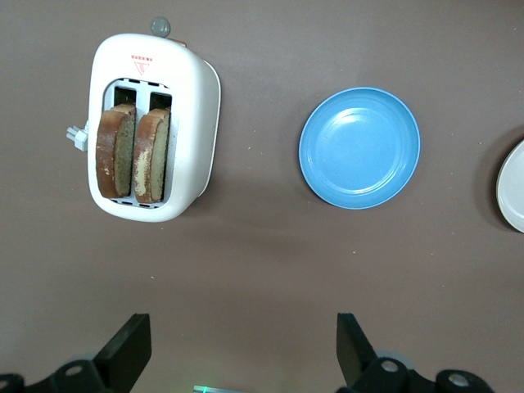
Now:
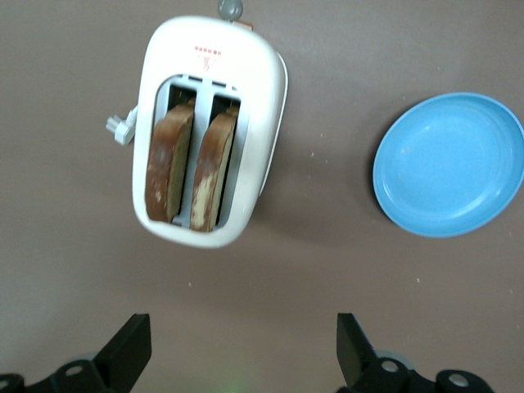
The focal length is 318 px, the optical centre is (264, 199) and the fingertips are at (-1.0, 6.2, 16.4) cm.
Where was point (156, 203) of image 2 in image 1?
[105, 176]
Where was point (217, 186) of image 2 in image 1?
[154, 160]
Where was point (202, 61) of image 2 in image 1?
[138, 67]
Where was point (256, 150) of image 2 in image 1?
[188, 134]
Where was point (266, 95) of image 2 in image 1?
[191, 90]
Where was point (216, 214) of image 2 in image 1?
[160, 190]
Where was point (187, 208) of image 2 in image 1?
[133, 184]
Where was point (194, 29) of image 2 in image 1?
[130, 43]
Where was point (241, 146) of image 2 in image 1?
[176, 132]
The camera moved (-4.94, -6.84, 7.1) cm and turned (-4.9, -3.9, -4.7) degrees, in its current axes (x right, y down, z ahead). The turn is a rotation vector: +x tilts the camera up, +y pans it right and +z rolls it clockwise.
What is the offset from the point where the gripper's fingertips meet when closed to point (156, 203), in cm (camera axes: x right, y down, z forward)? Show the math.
Match in image 1: (105, 176)
Lens distortion: small
Without the rotation = (105, 176) rotated by (4.9, 3.9, 4.7) degrees = (133, 138)
Disparity in y = 138 - 203 = -65 px
Pixels from centre = 138 - 199 = -61 px
Depth = (focal length · move down - pixels from centre · move ahead) / disparity = (318 · (-6.84) - (-61) · 7.1) / (-65) = (-2175.12 - (-433.1)) / (-65) = -1742.02 / (-65) = 26.8 cm
Right of the camera = (x - centre x) · depth / focal length = (156 - 264) · 26.8 / 318 = -9.1 cm
Down from the camera = (y - centre y) · depth / focal length = (203 - 199) · 26.8 / 318 = 0.3 cm
Offset = (right, down, depth) - fingertips = (-9.1, 0.3, 26.8) - (-1.0, 6.2, 16.4) = (-8.1, -5.9, 10.4) cm
Between the fingers? no
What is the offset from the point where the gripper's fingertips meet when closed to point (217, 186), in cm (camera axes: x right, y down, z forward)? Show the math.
Match in image 1: (154, 160)
Lens distortion: small
Without the rotation = (154, 160) rotated by (4.9, 3.9, 4.7) degrees = (181, 125)
Disparity in y = 125 - 186 = -61 px
Pixels from centre = 125 - 199 = -74 px
Depth = (focal length · move down - pixels from centre · move ahead) / disparity = (318 · (-6.84) - (-74) · 7.1) / (-61) = (-2175.12 - (-525.4)) / (-61) = -1649.72 / (-61) = 27.0 cm
Right of the camera = (x - centre x) · depth / focal length = (217 - 264) · 27.0 / 318 = -4.0 cm
Down from the camera = (y - centre y) · depth / focal length = (186 - 199) · 27.0 / 318 = -1.1 cm
Offset = (right, down, depth) - fingertips = (-4.0, -1.1, 27.0) - (-1.0, 6.2, 16.4) = (-3.0, -7.3, 10.6) cm
Between the fingers? no
